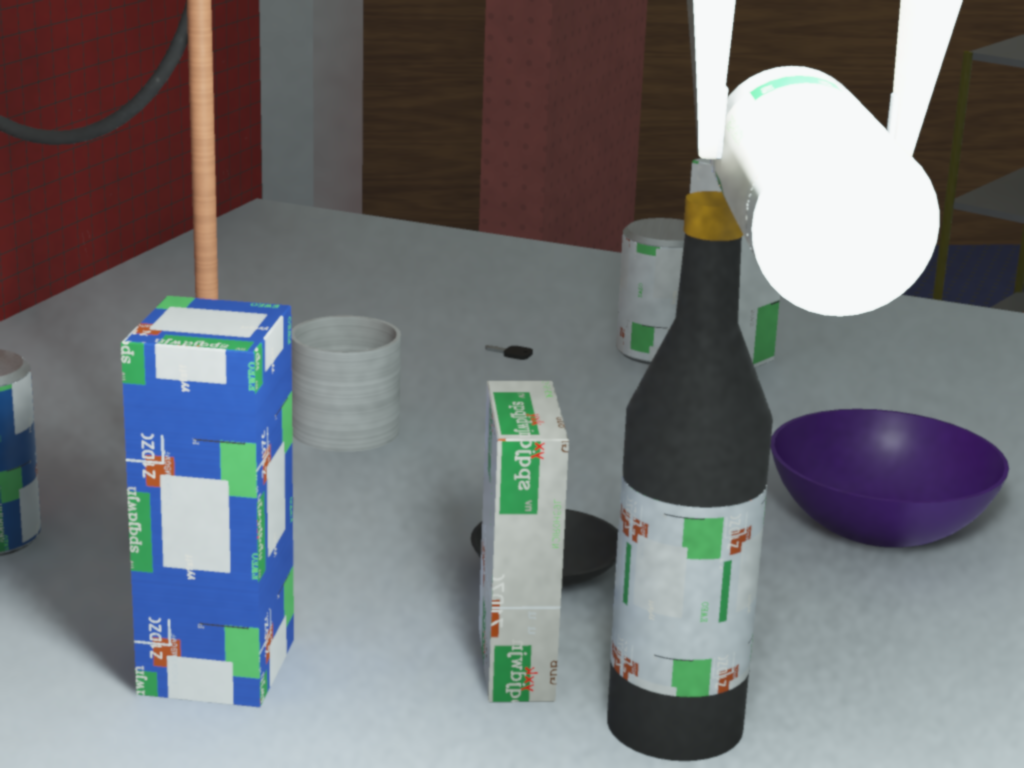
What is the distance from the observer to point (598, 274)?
5.808 feet

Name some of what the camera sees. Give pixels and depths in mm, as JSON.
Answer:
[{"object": "bottle", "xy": [691, 514], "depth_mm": 927}]

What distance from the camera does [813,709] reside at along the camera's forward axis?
1034 mm

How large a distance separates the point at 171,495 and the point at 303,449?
0.378 meters

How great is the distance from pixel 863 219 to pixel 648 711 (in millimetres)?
425

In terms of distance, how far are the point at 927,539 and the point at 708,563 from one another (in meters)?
0.321

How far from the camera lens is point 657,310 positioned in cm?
152.0

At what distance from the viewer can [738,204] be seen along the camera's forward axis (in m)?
0.653

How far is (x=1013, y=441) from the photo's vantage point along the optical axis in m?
1.414

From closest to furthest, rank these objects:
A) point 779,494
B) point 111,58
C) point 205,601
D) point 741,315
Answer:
point 205,601, point 779,494, point 741,315, point 111,58

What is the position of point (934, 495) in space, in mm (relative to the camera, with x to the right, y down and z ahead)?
(297, 79, 1287)

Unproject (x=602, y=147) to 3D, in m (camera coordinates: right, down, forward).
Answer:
(0.179, -0.467, 3.610)

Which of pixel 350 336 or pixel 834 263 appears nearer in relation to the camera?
pixel 834 263

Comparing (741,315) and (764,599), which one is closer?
(764,599)

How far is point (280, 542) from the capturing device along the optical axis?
1030 millimetres

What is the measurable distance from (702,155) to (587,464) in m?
0.663

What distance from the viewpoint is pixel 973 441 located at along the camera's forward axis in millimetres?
1281

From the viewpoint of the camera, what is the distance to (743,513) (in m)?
0.935
